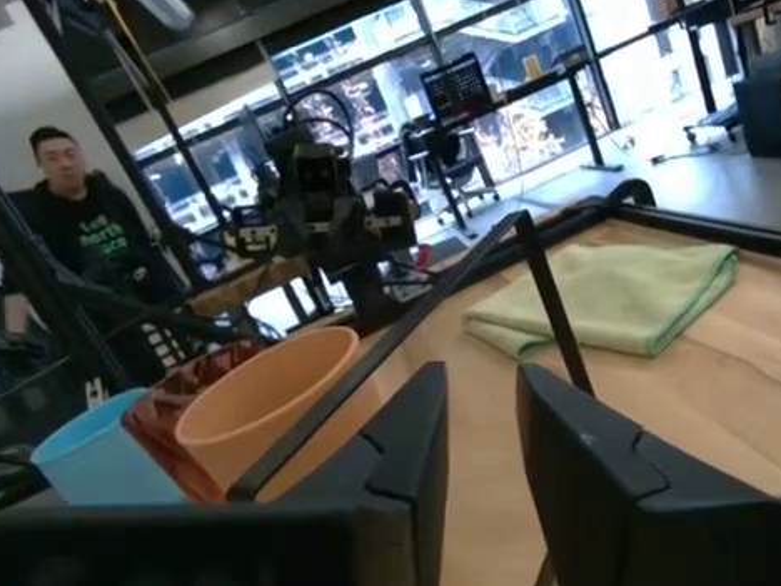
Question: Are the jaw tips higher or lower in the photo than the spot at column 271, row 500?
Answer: The jaw tips are higher in the photo.

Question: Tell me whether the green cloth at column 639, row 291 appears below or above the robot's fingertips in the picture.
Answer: The green cloth at column 639, row 291 appears above the robot's fingertips in the picture.

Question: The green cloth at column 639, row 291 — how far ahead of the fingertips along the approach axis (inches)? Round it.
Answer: The along-axis distance from the fingertips to the green cloth at column 639, row 291 works out to 15 in.

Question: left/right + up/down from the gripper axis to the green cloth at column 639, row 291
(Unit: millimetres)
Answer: The in-plane displacement from the gripper axis to the green cloth at column 639, row 291 amounts to 178 mm right and 126 mm down.

